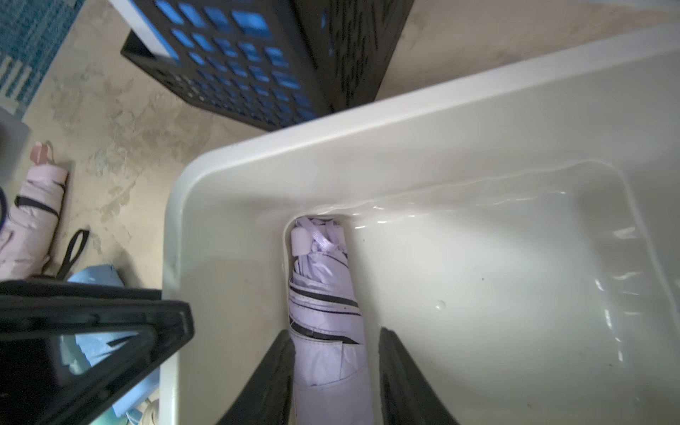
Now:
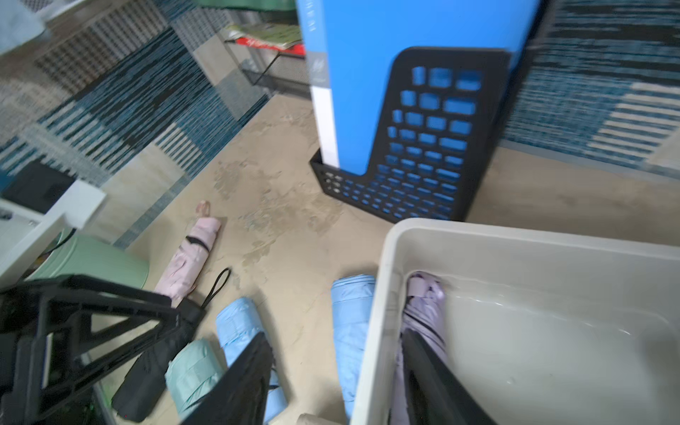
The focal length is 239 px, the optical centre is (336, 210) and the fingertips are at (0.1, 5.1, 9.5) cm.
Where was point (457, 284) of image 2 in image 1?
[353, 212]
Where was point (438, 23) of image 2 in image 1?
out of view
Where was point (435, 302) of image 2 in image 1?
[325, 255]
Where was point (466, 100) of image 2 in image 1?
out of view
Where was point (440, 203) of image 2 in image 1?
[293, 95]
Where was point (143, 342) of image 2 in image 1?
out of view
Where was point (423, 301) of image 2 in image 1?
[309, 260]
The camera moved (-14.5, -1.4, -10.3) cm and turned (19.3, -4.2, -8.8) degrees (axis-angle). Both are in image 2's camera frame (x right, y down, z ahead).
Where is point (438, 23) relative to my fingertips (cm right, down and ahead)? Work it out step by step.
Same point in image 1: out of view, so can't triangulate
Depth ≈ 22.2 cm
Right of the camera ≈ 9.6 cm
Down from the camera ≈ -16.2 cm
Offset = (right, down, depth) − fingertips = (9.6, -16.2, 22.2) − (0.1, 5.1, 9.5) = (9.5, -21.3, 12.7) cm
Is that point where the fingertips would close? no
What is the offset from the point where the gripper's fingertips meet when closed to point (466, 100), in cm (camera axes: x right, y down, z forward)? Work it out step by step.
Same point in image 1: out of view, so can't triangulate
Depth ≈ 18.6 cm
Right of the camera ≈ 10.1 cm
Down from the camera ≈ -8.0 cm
Offset = (right, down, depth) − fingertips = (10.1, -8.0, 18.6) − (0.1, 5.1, 9.5) = (10.0, -13.1, 9.1) cm
Is that point where the fingertips would close? no
